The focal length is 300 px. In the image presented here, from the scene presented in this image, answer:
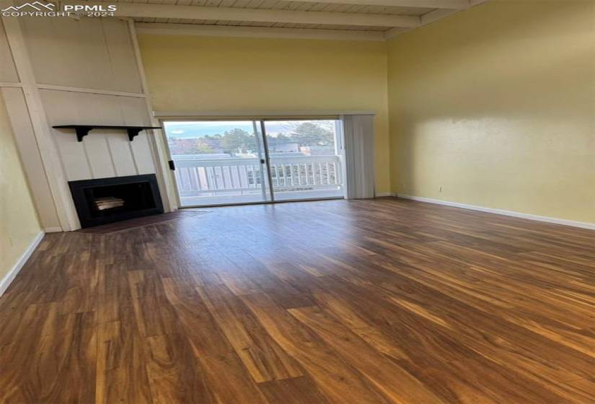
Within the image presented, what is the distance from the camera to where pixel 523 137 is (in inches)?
150

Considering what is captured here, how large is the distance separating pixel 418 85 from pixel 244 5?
3180 millimetres

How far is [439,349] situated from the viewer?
4.63 ft

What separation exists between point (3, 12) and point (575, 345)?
620cm

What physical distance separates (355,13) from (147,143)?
4.09m

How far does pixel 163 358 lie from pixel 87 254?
7.80 feet

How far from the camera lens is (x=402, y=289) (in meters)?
2.03

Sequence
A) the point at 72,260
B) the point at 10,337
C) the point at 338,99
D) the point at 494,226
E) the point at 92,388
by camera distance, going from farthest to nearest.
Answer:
the point at 338,99, the point at 494,226, the point at 72,260, the point at 10,337, the point at 92,388

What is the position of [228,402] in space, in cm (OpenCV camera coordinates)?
(-26, 78, 116)

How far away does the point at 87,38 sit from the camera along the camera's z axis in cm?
444

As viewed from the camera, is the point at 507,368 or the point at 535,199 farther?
the point at 535,199

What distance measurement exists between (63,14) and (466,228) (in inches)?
239

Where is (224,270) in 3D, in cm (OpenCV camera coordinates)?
(-61, 58, 253)

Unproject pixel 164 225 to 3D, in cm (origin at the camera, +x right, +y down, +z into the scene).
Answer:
(-194, 34, 438)

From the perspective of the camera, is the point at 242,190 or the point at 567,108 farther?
the point at 242,190

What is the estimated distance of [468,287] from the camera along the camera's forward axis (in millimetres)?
2014

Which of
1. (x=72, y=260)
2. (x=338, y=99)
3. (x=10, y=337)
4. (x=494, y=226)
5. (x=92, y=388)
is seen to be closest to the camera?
(x=92, y=388)

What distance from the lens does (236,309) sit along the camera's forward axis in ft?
6.13

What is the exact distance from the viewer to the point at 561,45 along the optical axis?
3338 mm

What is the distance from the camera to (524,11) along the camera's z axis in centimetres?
362

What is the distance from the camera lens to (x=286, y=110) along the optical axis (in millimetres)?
5672

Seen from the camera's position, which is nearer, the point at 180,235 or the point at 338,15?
the point at 180,235

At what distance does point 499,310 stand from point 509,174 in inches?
120
